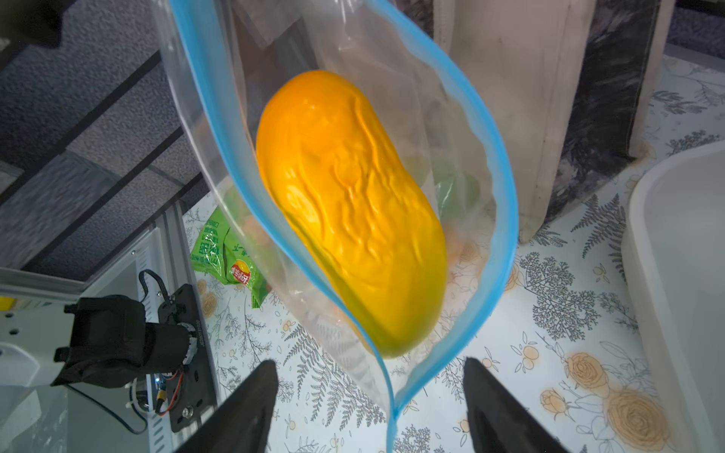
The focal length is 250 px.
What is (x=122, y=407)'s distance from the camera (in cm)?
39.9

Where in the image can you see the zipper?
(505, 204)

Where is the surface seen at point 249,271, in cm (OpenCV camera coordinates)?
(-15.2, 5.3, 33.3)

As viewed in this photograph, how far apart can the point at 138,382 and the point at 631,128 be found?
2.300 feet

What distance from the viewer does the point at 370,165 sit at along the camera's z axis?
9.2 centimetres

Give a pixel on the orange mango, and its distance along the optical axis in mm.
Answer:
(349, 204), 90 mm

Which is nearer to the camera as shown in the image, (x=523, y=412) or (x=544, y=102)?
(x=523, y=412)

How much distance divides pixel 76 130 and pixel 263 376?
0.577 m

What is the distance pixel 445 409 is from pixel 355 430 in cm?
10.1

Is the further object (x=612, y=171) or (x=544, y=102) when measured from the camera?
(x=612, y=171)

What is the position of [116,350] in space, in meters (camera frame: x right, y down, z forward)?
(-0.283, 0.130, 0.287)

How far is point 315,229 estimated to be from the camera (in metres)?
0.090

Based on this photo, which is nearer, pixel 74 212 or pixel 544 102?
pixel 544 102

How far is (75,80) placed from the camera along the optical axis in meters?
0.375

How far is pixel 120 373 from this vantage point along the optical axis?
0.296 m

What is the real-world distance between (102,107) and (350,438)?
583 mm

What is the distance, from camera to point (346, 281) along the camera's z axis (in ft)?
0.303

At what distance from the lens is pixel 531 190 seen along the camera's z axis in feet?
0.806

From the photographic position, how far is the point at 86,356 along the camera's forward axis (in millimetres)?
264
